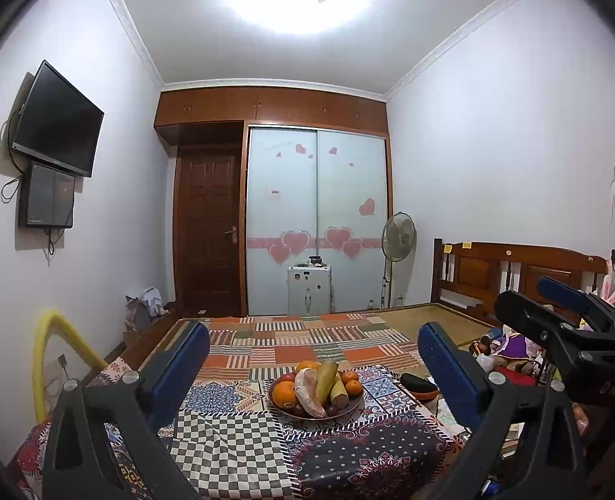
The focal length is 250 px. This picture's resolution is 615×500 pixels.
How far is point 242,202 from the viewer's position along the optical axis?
229.3 cm

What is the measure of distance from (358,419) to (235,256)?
8.827 feet

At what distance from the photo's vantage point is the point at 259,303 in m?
2.397

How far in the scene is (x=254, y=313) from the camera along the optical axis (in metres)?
2.387

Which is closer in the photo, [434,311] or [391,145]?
[434,311]

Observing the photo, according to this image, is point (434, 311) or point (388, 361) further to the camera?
point (434, 311)

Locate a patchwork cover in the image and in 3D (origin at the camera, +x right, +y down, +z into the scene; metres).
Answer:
[306, 339], at (-0.007, 0.461, 1.242)

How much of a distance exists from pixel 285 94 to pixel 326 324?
90.11 inches

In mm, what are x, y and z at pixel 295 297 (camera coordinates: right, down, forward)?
(-102, 395, 2095)

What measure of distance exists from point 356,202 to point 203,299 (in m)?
2.106

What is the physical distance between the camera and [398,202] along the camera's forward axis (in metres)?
2.470

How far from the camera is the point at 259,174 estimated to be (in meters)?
2.357

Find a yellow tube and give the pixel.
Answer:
[39, 356]

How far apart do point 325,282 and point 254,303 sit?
30.44 inches

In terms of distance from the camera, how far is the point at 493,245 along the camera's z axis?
4.056ft

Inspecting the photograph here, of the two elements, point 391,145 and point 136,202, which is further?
point 391,145

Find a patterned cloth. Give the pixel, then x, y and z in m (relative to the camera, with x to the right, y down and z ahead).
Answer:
(231,443), at (-0.130, 0.323, 0.318)

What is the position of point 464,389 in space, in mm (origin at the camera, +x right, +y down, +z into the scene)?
(56, 50, 67)

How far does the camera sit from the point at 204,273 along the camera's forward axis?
2.851 metres

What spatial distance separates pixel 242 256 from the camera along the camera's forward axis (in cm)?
231.3
